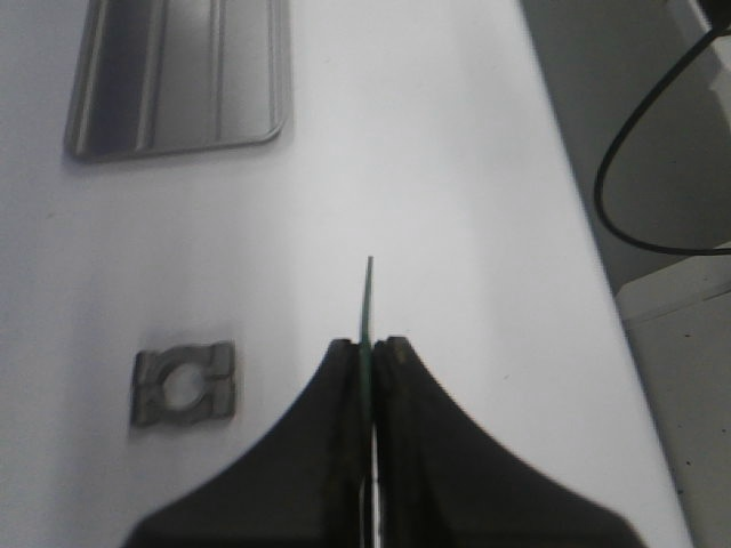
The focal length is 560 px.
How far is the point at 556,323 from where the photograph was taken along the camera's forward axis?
0.315 metres

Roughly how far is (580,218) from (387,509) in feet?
0.956

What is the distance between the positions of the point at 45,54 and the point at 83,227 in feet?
0.525

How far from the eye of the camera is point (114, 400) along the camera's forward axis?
30.7 centimetres

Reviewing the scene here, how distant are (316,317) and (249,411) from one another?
62mm

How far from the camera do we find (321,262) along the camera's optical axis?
338mm

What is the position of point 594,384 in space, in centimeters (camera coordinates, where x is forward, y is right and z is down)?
(30.0, 12.1, 7.2)

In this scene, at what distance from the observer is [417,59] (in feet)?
1.332

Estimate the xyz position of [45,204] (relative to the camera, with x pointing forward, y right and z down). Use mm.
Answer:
(363, -207, -28)

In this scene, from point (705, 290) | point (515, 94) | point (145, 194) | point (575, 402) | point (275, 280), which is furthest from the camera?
point (705, 290)

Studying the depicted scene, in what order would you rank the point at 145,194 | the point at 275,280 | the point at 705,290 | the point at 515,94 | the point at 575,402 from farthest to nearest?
the point at 705,290 → the point at 515,94 → the point at 145,194 → the point at 275,280 → the point at 575,402

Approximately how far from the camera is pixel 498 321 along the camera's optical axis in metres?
0.318

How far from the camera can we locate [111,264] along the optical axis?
0.343 m

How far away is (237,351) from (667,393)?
1.915 ft

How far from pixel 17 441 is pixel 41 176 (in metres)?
0.170

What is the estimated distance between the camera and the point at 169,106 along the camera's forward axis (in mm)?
392

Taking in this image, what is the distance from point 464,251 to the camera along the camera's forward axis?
13.28 inches

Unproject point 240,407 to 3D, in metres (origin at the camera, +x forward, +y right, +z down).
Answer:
(0.303, -0.068, 0.085)

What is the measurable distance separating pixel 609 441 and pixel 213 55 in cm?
35.8

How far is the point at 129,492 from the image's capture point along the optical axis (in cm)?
28.6

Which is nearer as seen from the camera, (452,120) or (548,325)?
(548,325)

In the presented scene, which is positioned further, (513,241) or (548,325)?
(513,241)

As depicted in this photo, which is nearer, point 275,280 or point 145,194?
point 275,280
